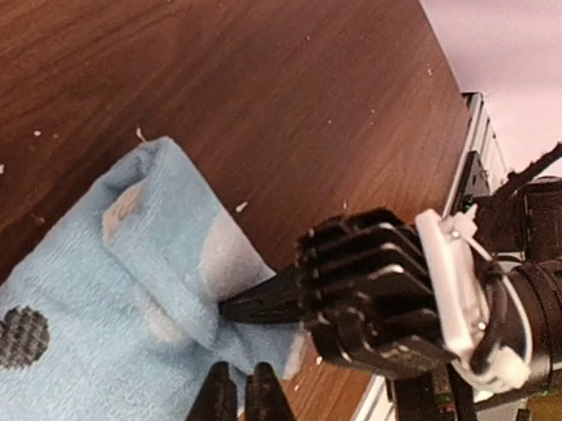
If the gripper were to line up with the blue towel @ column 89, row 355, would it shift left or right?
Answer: left
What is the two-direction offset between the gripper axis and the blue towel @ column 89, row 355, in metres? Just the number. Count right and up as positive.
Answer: (-0.057, -0.042)
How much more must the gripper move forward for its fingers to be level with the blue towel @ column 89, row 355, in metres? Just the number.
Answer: 0.038
